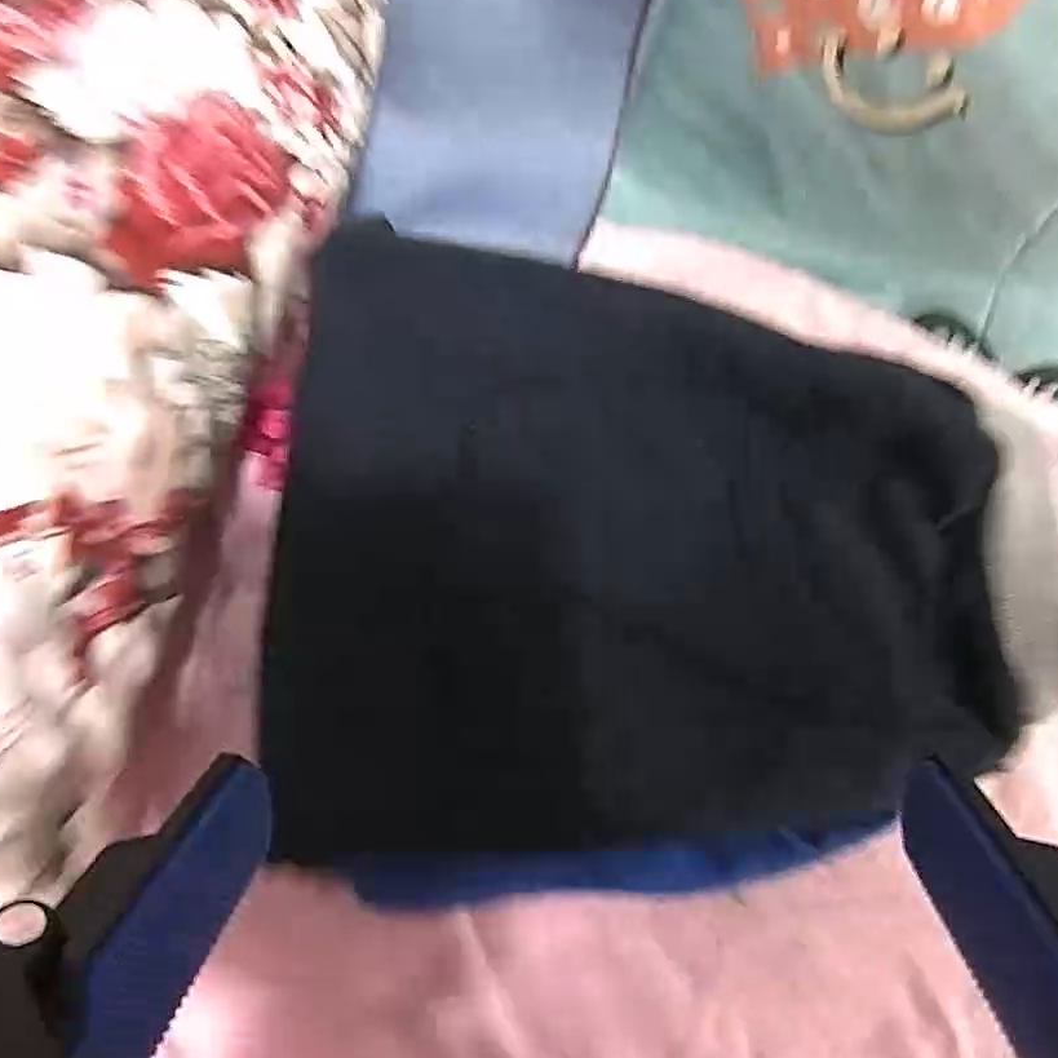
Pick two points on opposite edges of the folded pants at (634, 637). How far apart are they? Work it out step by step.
Real size ~ 15.0 cm
Edges: (607, 277), (650, 847)
Size in pixels = sqrt((650 - 607)**2 + (847 - 277)**2) = 572 px
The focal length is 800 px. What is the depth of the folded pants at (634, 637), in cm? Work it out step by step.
Depth = focal length * real size / size in pixels = 800 * 15.0 / 572 = 21.0 cm
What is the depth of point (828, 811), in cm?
19.8
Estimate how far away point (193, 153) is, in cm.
16.7
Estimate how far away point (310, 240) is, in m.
0.22
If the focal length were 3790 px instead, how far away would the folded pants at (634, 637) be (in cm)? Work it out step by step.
Depth = focal length * real size / size in pixels = 3790 * 15.0 / 572 = 99.4 cm
